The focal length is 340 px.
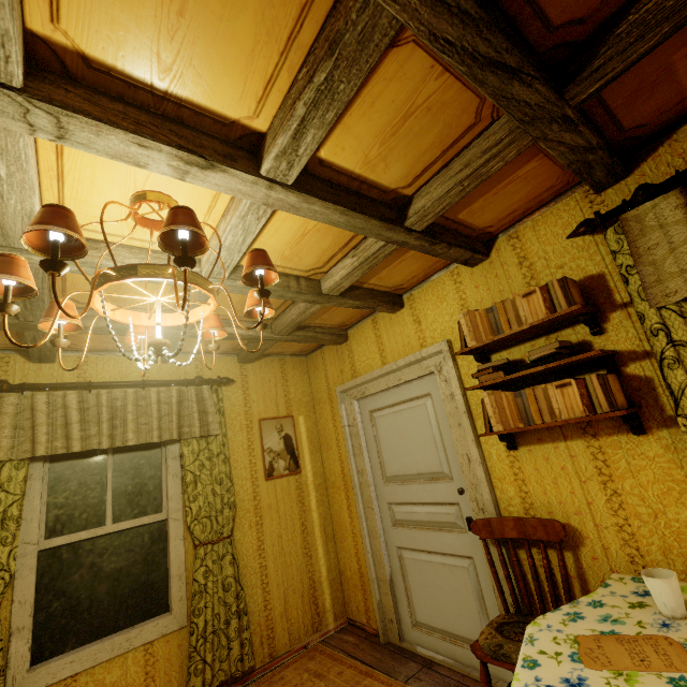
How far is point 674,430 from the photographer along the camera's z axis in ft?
5.47

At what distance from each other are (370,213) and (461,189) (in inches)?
18.1

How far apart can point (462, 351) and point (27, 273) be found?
7.23 ft

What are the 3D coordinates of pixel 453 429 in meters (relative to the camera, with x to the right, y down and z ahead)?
(0.85, 0.66, 2.64)

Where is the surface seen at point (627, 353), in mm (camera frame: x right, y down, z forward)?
(1505, 54, 1821)

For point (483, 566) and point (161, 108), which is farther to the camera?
point (483, 566)

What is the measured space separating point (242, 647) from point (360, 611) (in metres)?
1.16

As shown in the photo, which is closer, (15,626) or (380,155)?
(380,155)

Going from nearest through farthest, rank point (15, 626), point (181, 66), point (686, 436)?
point (181, 66)
point (686, 436)
point (15, 626)

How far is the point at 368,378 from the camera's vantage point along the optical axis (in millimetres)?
3350

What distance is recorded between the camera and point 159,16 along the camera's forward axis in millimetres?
958

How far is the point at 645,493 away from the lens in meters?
1.74

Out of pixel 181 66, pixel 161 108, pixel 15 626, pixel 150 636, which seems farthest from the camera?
pixel 150 636

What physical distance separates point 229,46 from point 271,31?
137mm

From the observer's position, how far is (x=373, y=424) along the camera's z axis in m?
3.45

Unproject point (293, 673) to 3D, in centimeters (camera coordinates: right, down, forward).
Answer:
(-42, 276, 287)

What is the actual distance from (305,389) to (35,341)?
99.7 inches

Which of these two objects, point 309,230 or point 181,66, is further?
point 309,230

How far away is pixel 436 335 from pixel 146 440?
8.45ft

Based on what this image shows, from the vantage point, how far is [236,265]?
7.17 ft

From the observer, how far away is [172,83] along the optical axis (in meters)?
1.12

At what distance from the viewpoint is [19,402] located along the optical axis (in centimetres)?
254

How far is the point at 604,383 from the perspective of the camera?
1.70 m
